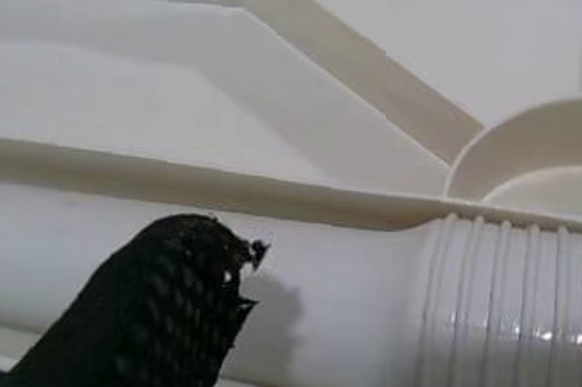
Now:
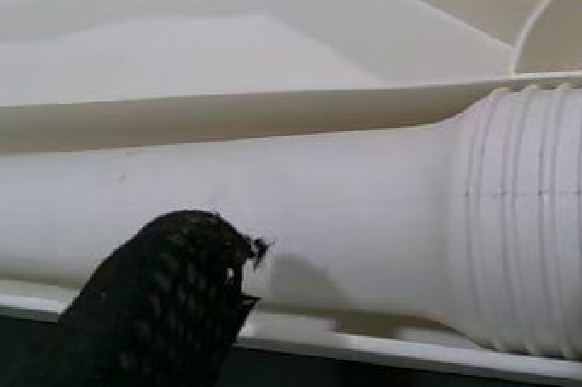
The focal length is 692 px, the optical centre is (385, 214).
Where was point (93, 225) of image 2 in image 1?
[16, 277]
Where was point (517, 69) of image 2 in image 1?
[452, 187]
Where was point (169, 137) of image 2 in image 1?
[100, 191]
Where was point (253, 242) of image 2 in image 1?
on the gripper
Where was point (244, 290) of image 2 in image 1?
on the gripper
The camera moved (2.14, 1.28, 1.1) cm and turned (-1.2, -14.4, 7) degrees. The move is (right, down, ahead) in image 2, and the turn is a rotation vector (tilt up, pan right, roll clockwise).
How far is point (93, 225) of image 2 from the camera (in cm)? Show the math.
Match in image 1: (16, 277)
Lens distortion: small
With the camera's turn undone = (16, 277) rotated by (1.2, 14.4, -7) degrees = (225, 288)
Parallax in x = 225 - 93 = 132 px
Pixels from centre = 225 - 385 = -160 px
Depth = (focal length * move right - pixels from centre * move ahead) / parallax = (692 * 2.14 - (-160) * 1.1) / 132 = (1480.88 - (-176)) / 132 = 1656.88 / 132 = 12.6 cm
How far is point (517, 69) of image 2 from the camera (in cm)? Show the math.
Match in image 1: (452, 187)
Lens distortion: small
With the camera's turn undone = (452, 187) rotated by (1.2, 14.4, -7) degrees = (631, 151)
Parallax in x = 631 - 517 = 114 px
Pixels from centre = 631 - 385 = 246 px
Depth = (focal length * move right - pixels from centre * move ahead) / parallax = (692 * 2.14 - 246 * 1.1) / 114 = (1480.88 - 270.6) / 114 = 1210.28 / 114 = 10.6 cm
